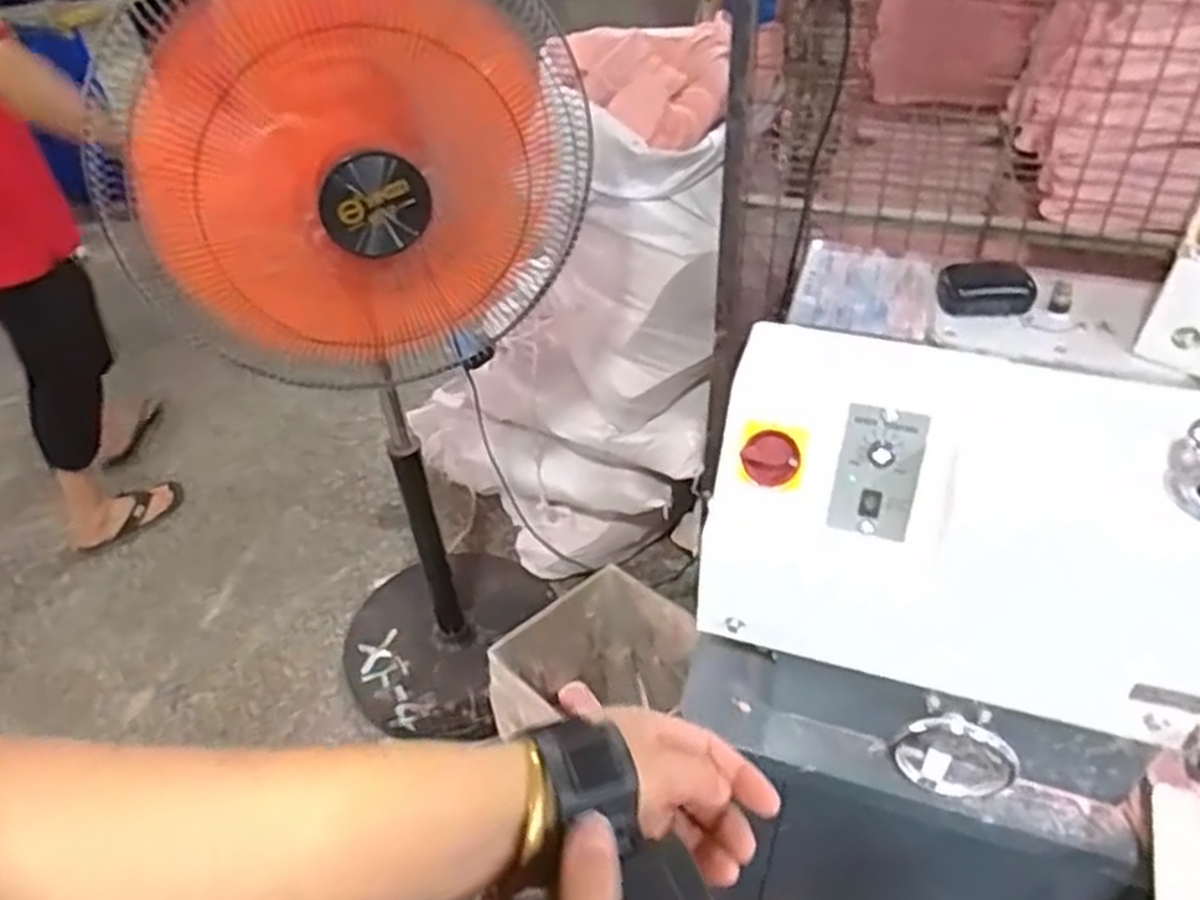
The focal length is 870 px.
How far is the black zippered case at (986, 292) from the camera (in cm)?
75.8
